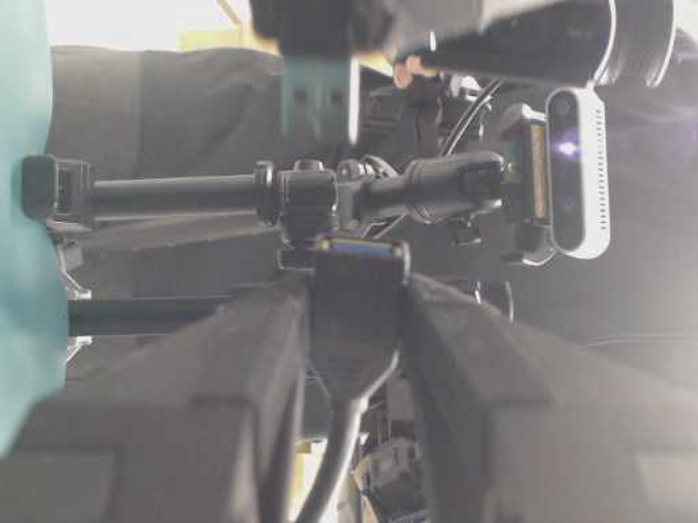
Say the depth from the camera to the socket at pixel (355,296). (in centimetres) 15.8 cm.
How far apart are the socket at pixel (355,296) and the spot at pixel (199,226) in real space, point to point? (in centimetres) 52.8 cm.
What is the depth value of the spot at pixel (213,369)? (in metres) 0.094 m.
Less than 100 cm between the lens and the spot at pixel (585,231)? Yep.
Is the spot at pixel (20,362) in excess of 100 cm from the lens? Nope.
